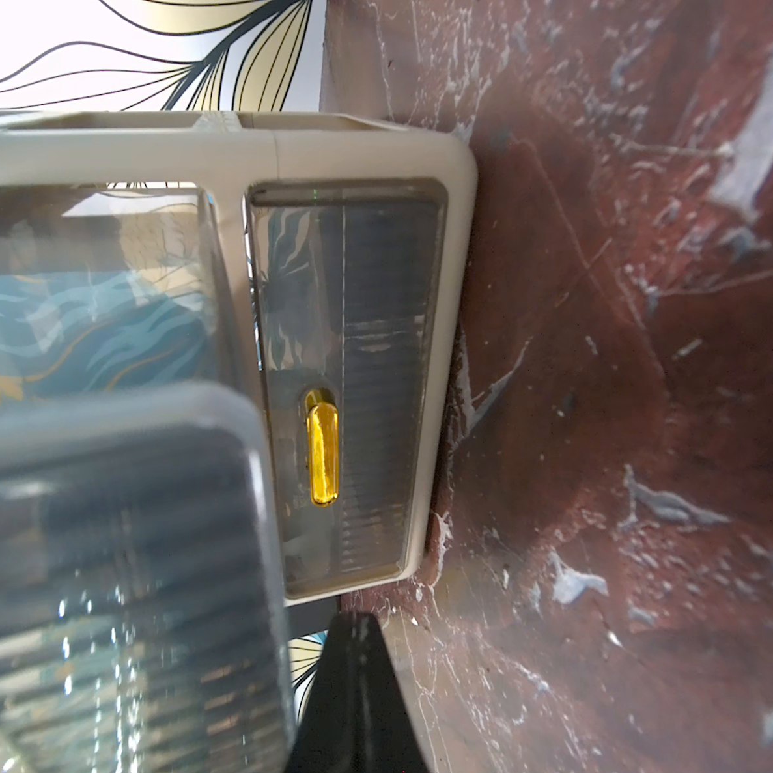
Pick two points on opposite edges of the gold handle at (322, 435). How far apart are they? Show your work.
Physical size ≈ 4.9 cm
Endpoints: (320, 390), (326, 506)
Size in the image = √((326 - 320)² + (506 - 390)²) = 116 px
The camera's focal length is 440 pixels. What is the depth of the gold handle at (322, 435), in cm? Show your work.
Distance from the camera = focal length × physical size / size in the image = 440 × 4.9 / 116 = 18.6 cm
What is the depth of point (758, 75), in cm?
7.0
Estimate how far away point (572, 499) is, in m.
0.124
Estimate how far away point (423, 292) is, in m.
0.162
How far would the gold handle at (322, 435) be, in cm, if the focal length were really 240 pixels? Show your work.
Distance from the camera = focal length × physical size / size in the image = 240 × 4.9 / 116 = 10.1 cm
